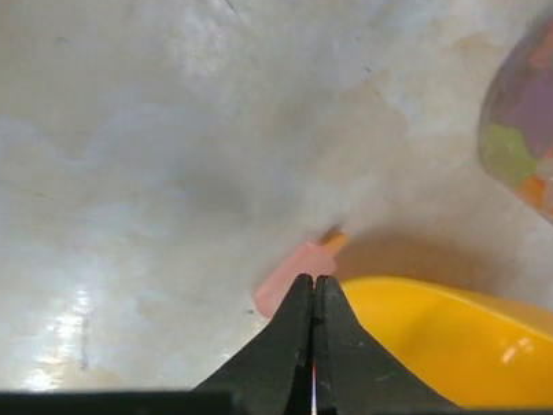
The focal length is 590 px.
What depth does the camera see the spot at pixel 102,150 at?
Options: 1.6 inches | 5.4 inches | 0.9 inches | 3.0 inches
5.4 inches
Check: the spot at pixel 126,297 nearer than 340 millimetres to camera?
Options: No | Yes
Yes
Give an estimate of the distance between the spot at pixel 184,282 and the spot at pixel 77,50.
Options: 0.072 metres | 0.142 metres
0.072 metres
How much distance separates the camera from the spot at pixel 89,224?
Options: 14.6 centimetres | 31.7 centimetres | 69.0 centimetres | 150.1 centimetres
14.6 centimetres
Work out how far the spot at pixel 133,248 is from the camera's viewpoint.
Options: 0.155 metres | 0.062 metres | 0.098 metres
0.155 metres
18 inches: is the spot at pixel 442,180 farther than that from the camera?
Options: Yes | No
No
